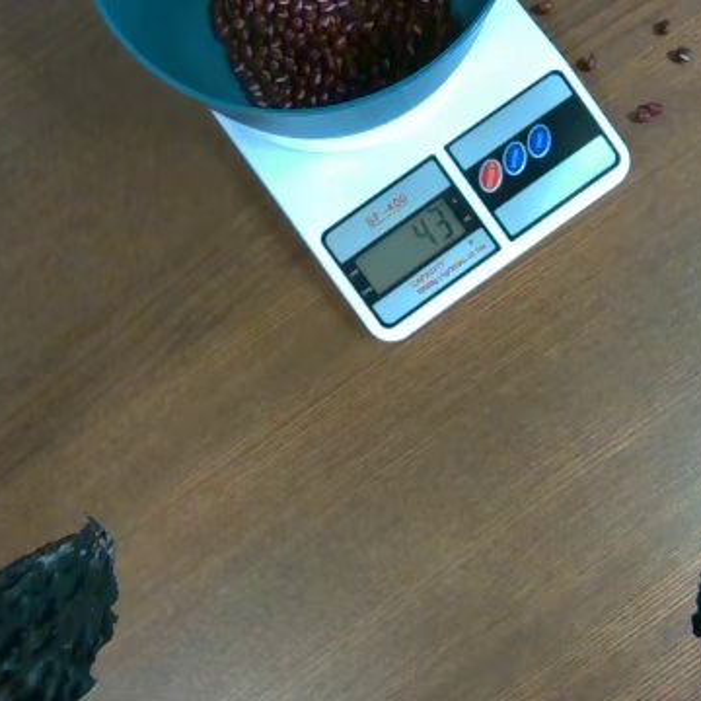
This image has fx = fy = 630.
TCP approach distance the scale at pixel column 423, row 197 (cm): 23
